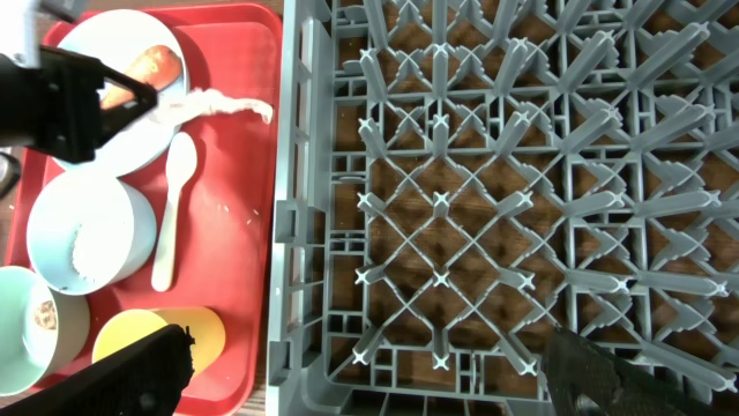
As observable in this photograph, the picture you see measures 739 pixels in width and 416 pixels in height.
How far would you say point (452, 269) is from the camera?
0.324 m

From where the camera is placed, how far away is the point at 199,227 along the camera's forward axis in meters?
0.374

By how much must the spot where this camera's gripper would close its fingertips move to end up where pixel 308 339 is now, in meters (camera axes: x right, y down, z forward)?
(-0.047, 0.075, 0.216)

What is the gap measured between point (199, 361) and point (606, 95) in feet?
1.340

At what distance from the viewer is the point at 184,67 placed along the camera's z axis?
15.11 inches

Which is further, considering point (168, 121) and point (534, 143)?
point (168, 121)

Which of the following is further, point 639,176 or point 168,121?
point 168,121

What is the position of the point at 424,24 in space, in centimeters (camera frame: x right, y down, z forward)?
(5.3, -16.5, 33.9)

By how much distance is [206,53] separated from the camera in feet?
1.297

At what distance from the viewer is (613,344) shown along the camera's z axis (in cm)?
28.8

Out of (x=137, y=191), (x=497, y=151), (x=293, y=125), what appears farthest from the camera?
(x=137, y=191)

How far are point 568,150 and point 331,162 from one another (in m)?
0.201

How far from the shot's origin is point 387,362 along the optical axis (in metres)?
0.323

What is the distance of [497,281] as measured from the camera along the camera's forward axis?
1.021 ft

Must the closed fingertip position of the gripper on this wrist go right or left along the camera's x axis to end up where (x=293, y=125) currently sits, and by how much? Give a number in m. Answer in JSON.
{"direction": "left", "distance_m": 0.052}

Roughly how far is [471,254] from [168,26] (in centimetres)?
39.7

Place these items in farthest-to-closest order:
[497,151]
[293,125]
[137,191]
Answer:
[137,191] → [497,151] → [293,125]

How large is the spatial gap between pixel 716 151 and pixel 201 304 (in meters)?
0.466

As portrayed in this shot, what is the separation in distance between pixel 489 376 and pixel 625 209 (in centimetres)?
17.4

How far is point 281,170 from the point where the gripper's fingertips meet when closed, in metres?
0.187

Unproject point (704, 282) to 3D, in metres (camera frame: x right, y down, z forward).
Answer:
(0.203, 0.045, 0.223)

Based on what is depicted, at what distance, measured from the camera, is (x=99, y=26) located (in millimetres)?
403

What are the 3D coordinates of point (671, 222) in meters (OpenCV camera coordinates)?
(0.244, 0.012, 0.296)

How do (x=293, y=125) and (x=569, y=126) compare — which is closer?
(x=293, y=125)

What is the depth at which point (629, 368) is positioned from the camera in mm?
70

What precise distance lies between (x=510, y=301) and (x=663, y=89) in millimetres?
216

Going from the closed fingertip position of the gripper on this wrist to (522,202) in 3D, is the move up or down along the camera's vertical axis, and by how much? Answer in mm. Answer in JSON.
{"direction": "up", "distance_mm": 38}
